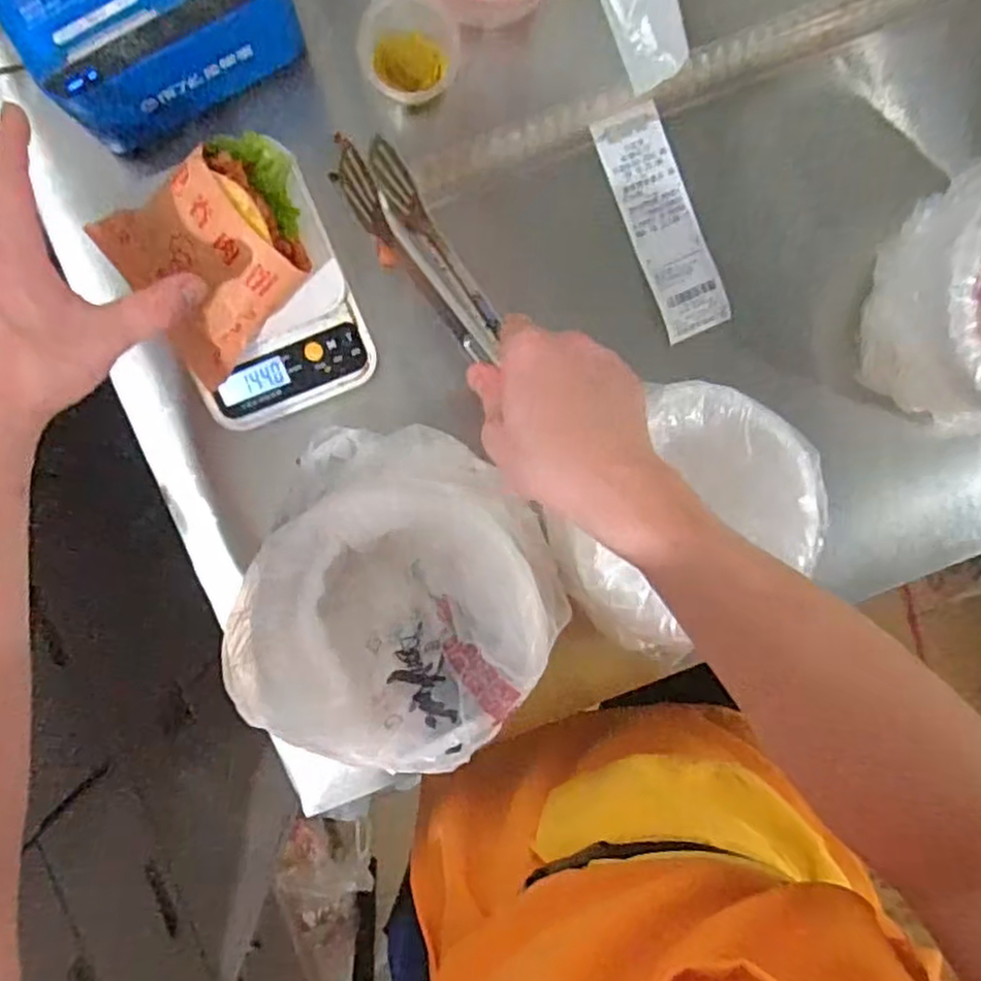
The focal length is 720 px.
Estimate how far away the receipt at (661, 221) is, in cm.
57.7
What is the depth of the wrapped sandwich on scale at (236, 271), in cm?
48.0
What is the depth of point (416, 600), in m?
0.467
